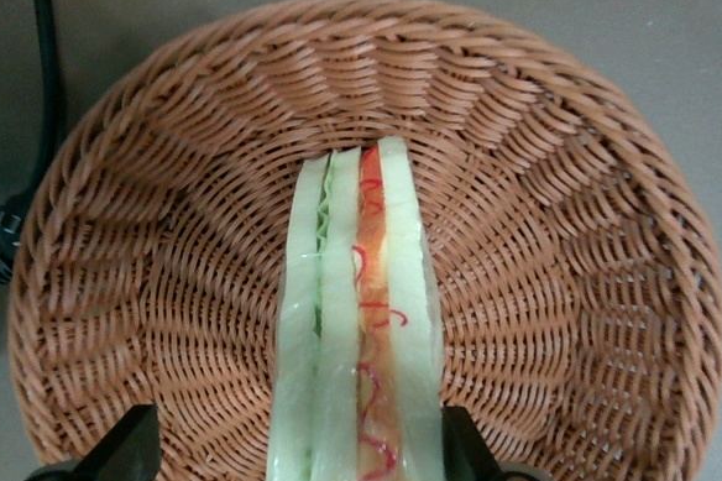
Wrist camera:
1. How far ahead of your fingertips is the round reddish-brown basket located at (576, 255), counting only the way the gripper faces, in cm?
Close to 6.1 centimeters.
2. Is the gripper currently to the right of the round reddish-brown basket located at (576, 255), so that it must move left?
No
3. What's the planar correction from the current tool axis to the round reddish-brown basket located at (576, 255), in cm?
It's 12.0 centimeters right and 4.4 centimeters up.
